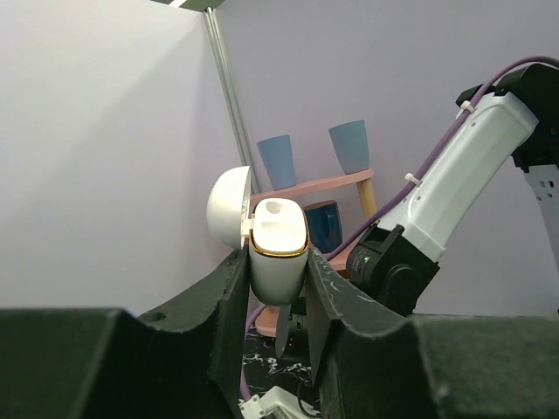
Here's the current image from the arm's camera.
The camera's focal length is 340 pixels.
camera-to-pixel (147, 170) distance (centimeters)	80.6
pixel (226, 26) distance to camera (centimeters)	99.4
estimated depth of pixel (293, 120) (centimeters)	94.2
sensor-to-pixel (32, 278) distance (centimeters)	60.2
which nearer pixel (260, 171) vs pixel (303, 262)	pixel (303, 262)
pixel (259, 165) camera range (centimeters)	106.2
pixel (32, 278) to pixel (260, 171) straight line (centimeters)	64.8
